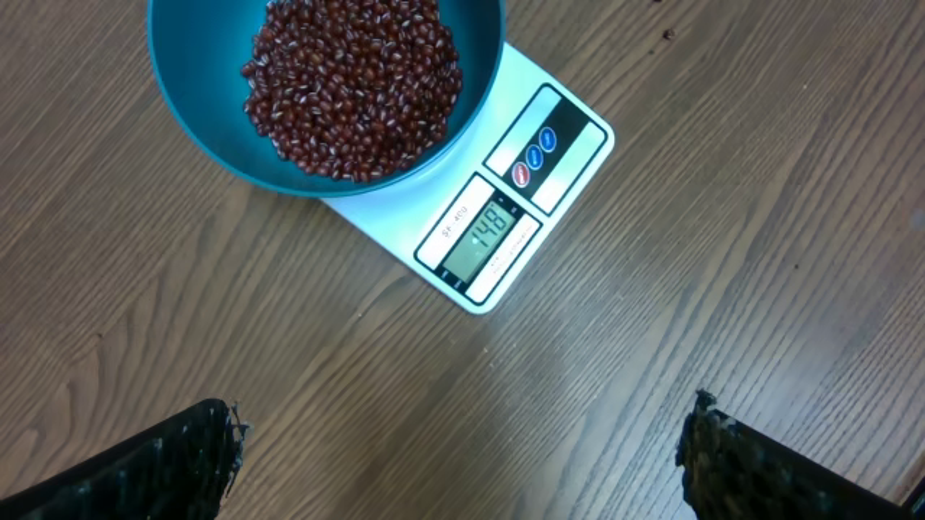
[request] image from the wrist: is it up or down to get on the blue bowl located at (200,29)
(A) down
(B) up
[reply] B
